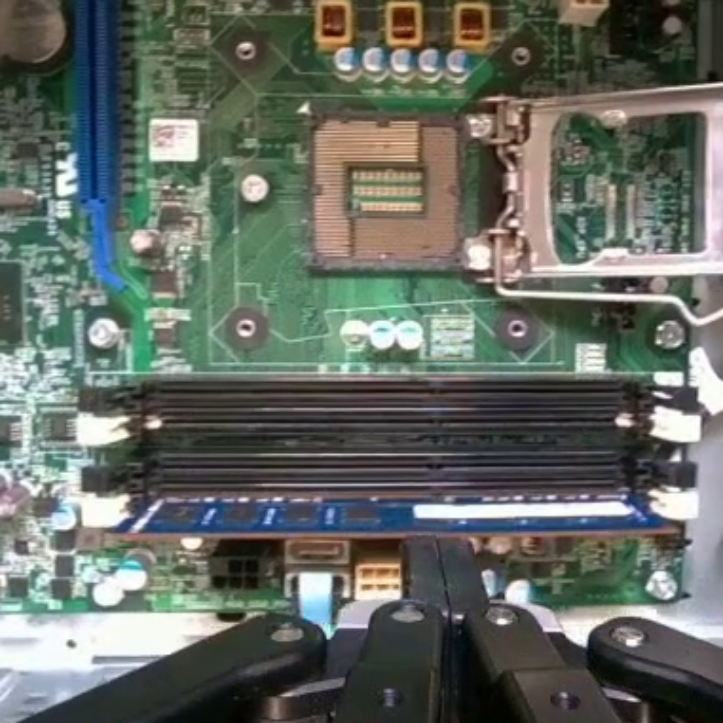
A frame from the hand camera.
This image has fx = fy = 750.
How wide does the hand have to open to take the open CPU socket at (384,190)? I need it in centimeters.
About 4.0 centimeters.
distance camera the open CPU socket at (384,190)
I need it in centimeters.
About 20.5 centimeters.
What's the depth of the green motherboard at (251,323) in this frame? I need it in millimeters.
About 206 millimeters.
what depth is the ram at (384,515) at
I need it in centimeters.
About 18.9 centimeters.
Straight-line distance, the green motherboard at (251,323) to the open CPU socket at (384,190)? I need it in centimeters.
About 5.1 centimeters.
